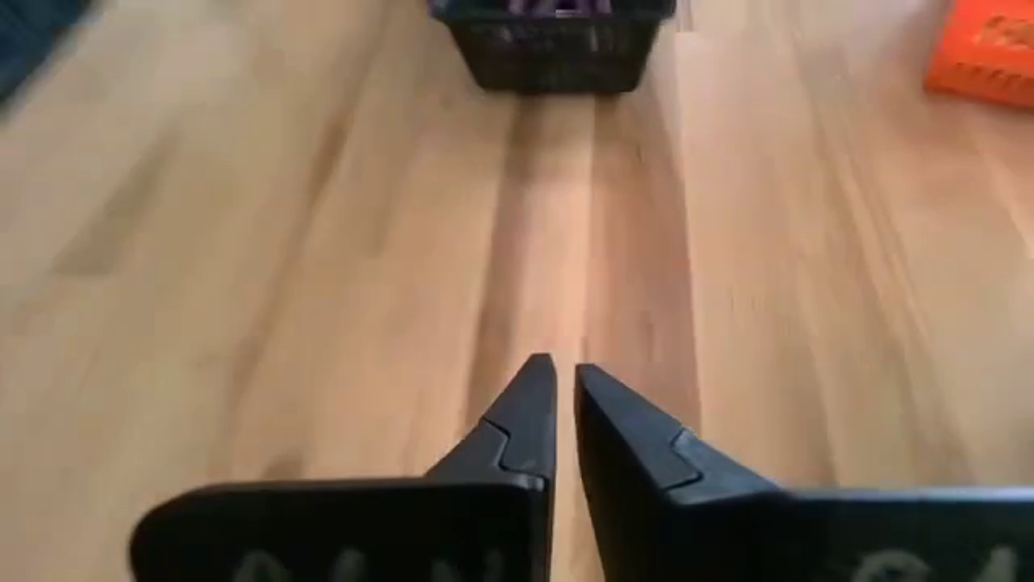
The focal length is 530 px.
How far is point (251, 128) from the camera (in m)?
0.287
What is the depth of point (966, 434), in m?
0.177
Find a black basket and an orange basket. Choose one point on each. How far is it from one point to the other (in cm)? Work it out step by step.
Black basket: pixel (566, 50), depth: about 25.0 cm
Orange basket: pixel (981, 65), depth: about 23.6 cm
Difference in the image plane: about 18.7 cm
Depth difference = 25.0 - 23.6 = 1.4 cm
Total distance = sqrt(difference in the image plane^2 + depth difference^2) = sqrt(18.7^2 + 1.4^2) = 18.8 cm
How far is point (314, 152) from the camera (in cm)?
27.3
